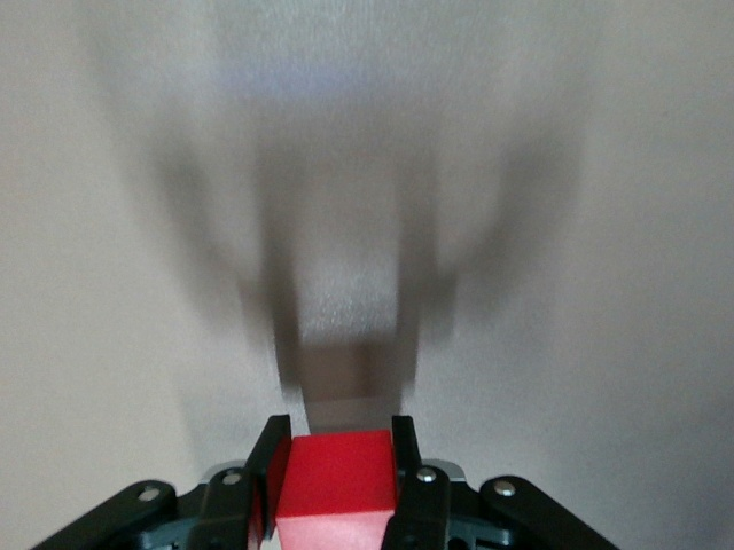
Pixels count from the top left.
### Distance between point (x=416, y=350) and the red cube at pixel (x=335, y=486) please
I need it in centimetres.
5.5 cm

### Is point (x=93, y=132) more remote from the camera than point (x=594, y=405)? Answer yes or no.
No

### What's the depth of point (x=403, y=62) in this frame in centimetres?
12.5 cm

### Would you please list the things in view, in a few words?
Black gripper, red block, plain grey surface, shadow

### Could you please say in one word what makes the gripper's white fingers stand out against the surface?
Black

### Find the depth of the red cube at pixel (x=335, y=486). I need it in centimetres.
13.2 cm

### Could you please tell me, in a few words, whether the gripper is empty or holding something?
Holding something

